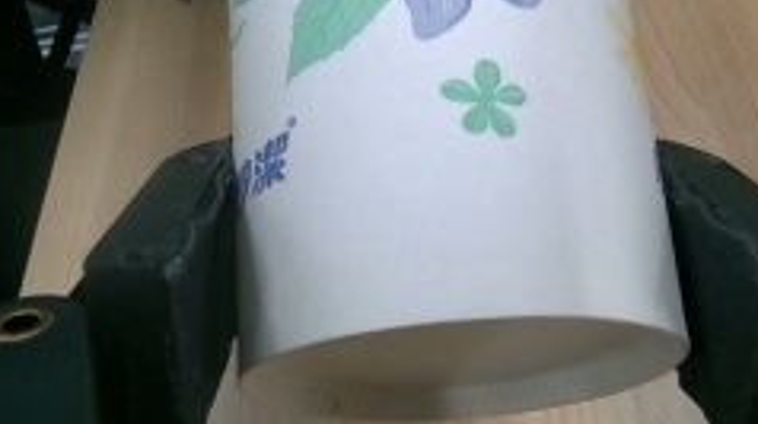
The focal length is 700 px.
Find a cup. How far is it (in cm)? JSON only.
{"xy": [460, 275], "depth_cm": 6.4}
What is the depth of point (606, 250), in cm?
6.8
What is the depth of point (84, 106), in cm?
30.3
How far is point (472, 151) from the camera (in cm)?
6.8
